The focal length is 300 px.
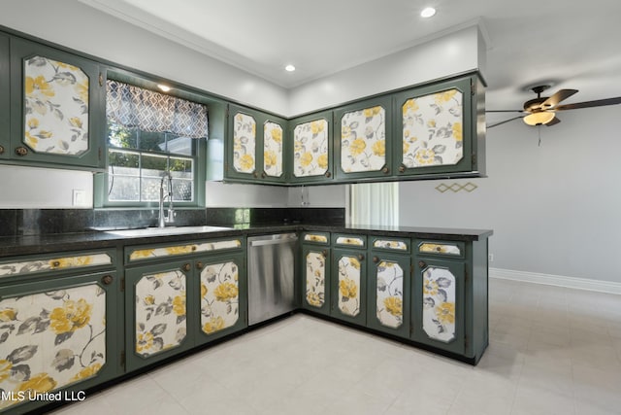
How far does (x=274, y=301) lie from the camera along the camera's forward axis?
2.93 m

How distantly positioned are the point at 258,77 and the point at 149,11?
1.21 metres

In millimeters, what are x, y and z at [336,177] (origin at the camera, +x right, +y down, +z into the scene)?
(266, -311, 3141)

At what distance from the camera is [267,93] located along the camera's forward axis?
3.34m

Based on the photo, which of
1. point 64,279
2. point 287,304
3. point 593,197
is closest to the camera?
point 64,279

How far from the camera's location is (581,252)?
4.26 metres

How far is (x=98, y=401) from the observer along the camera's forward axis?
1.75 m

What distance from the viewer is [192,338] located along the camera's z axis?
89.9 inches

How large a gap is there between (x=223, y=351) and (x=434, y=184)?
4.38 m

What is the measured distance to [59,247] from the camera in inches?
64.4

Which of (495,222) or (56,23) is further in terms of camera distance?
(495,222)

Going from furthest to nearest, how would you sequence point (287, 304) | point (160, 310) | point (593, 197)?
point (593, 197) → point (287, 304) → point (160, 310)

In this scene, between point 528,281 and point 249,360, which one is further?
point 528,281

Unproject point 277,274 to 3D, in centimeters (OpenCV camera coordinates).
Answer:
(-33, 65, 296)

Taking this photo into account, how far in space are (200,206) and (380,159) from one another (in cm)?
183

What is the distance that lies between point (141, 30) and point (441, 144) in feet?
8.20

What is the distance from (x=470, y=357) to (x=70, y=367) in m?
2.53

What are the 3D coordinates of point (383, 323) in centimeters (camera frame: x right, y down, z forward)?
(62, 98, 258)

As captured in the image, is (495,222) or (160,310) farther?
(495,222)

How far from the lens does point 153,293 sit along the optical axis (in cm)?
206

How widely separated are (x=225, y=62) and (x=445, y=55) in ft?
6.43

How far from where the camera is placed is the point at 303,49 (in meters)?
2.77

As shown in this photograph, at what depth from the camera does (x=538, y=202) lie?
4.51 metres
